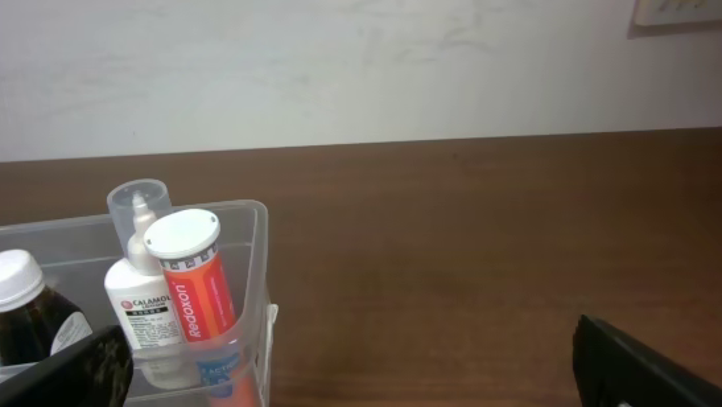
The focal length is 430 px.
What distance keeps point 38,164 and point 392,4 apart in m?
0.573

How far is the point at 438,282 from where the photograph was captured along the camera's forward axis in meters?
0.368

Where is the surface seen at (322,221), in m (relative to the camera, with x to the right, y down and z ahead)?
(-0.041, 0.019, 0.456)

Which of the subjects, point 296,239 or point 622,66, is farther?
point 622,66

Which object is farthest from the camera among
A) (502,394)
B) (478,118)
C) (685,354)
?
(478,118)

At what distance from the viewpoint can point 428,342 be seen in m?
0.314

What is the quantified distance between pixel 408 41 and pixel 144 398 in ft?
1.618

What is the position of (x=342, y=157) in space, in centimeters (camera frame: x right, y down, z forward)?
(-2.6, -6.3, 58.8)

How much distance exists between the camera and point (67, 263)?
0.967 feet

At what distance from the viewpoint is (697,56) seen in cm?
56.9

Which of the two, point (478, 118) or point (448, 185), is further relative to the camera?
point (478, 118)

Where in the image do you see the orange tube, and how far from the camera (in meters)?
(197,295), 0.200 meters

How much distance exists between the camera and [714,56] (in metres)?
0.569

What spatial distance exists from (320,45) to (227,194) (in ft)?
0.748

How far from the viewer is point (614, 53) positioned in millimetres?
566

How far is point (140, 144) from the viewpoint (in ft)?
2.041

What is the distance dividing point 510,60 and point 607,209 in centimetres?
23.3

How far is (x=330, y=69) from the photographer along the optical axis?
0.570 meters
